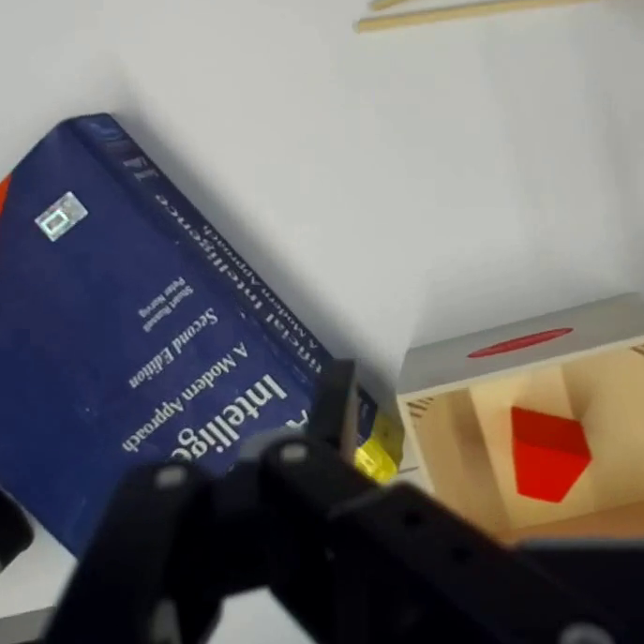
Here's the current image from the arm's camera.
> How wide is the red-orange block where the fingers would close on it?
1.6 inches
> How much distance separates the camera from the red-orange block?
14.7 inches
